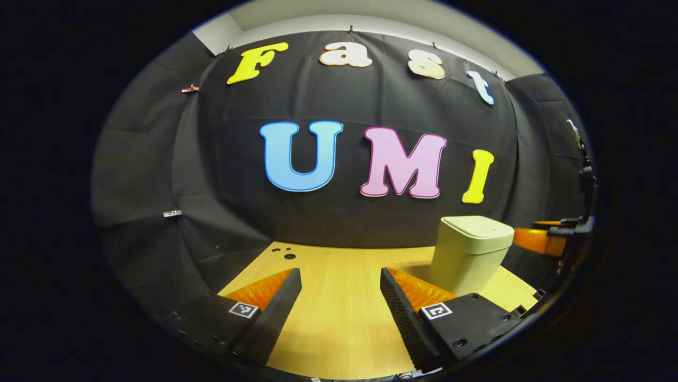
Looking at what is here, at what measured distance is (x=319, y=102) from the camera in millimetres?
605

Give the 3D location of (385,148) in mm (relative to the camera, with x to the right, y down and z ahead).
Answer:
(187, -215, 641)

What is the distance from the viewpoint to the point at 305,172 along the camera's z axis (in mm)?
671

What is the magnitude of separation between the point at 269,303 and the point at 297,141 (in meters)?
0.662

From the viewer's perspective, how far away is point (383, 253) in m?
0.755

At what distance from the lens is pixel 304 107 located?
609 mm

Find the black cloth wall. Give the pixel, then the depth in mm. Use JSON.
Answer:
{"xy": [371, 223], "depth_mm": 729}

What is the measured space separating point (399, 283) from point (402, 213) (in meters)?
0.638

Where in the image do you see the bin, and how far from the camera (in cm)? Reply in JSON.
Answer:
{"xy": [466, 254], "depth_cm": 29.0}

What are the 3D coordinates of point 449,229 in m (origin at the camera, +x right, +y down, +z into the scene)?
(0.292, 0.102, 0.374)

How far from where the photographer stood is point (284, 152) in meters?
0.646

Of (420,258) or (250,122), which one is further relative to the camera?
(420,258)

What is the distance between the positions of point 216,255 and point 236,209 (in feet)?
0.978

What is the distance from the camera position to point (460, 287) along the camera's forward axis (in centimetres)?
30.3

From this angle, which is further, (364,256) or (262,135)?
(364,256)

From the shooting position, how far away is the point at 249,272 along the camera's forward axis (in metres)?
0.533

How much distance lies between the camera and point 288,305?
0.342 feet

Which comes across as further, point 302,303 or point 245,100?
point 245,100

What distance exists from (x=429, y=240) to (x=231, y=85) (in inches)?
53.64
